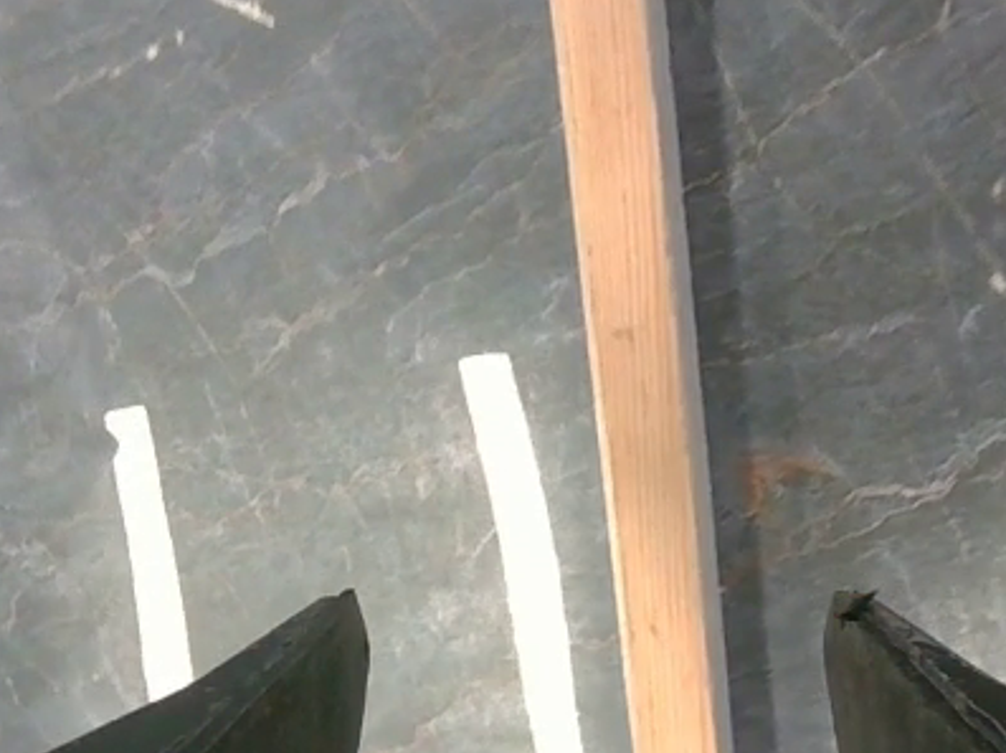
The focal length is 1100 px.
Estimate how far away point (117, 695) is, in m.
0.259
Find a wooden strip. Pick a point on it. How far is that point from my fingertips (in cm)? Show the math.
Where the fingertips would meet: at (593, 619), depth ≈ 15.0 cm
Wooden strip: at (687, 657), depth ≈ 20.9 cm
Ahead = object depth - fingertip depth = 20.9 - 15.0 = 5.9 cm
Right of the fingertips ≈ 1.7 cm
Down from the fingertips ≈ 1.4 cm
Straight-line distance = √(ahead² + right² + down²) = √(5.9² + 1.7² + 1.4²) = 6.3 cm
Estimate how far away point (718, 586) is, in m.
0.219
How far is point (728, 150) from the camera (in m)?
0.203
